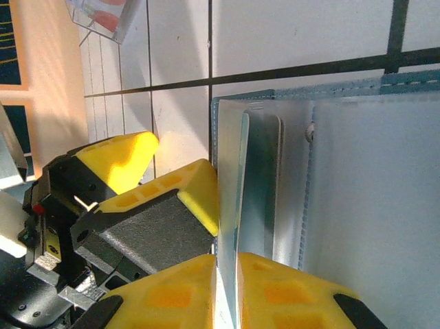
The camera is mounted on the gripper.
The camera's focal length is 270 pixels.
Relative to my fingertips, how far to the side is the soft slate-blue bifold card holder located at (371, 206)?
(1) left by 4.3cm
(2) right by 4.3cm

(2) right by 4.3cm

